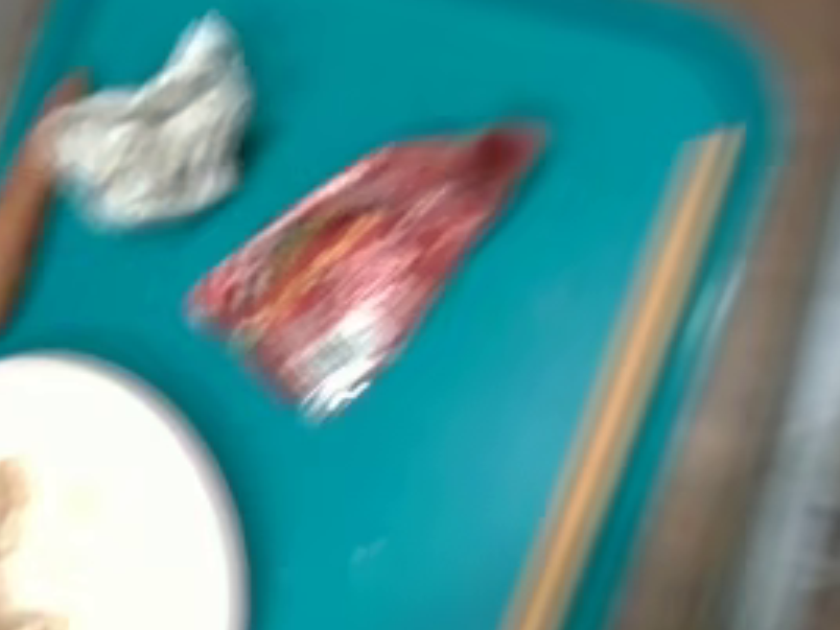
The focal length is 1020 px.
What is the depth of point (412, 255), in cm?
36.9
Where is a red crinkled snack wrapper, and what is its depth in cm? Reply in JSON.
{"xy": [321, 296], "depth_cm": 37.8}
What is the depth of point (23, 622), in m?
0.407
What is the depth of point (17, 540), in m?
0.414
